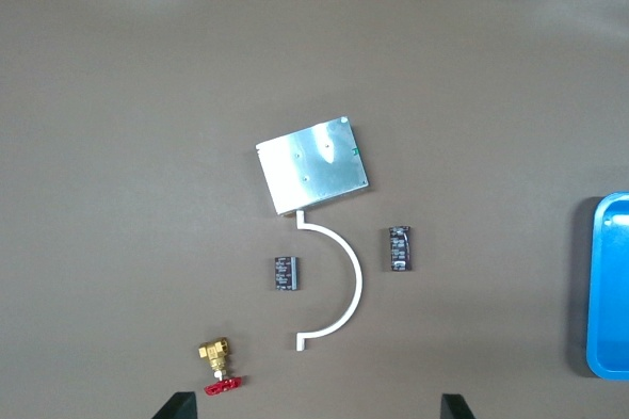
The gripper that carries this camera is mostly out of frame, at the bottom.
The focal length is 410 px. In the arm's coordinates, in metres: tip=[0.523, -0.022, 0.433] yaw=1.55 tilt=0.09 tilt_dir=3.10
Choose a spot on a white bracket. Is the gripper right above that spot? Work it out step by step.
White bracket: pixel (302, 224)
Where the gripper would land: (337, 303)
Gap right in the picture ~ -0.046 m
Gap up in the picture ~ 0.113 m
Picture right, in the arm's axes = (cos(yaw), sin(yaw)) = (cos(1.55), sin(1.55)) = (0.021, 1.000)
Picture up, in the arm's axes = (-sin(yaw), cos(yaw)) = (-1.000, 0.021)
Move = gap right * picture right + gap up * picture up = -0.046 * (0.021, 1.000) + 0.113 * (-1.000, 0.021) = (-0.114, -0.044) m
New position = tip + move = (0.523, -0.022) + (-0.114, -0.044) = (0.409, -0.066) m
Distance to move = sqrt((-0.114)**2 + (-0.044)**2) = 0.122 m
Lined up (within 0.02 m)? 0.122 >= 0.02, so no
